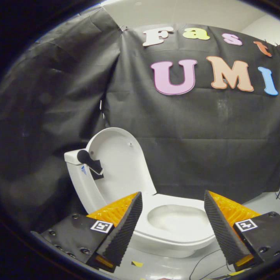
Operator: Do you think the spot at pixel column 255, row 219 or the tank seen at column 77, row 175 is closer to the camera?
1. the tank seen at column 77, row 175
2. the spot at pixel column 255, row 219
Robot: 2.
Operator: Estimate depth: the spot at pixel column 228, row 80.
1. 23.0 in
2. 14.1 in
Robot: 1.
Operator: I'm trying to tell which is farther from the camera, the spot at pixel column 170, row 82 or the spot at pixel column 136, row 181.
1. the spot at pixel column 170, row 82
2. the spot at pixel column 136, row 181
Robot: 1.
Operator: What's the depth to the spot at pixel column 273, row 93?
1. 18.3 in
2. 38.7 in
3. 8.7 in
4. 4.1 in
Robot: 1.
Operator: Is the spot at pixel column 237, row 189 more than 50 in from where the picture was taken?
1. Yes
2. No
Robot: 2.
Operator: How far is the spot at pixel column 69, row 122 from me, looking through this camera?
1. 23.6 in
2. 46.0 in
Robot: 1.
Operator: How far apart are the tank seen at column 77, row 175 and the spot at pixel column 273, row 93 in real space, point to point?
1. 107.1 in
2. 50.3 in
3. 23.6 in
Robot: 2.
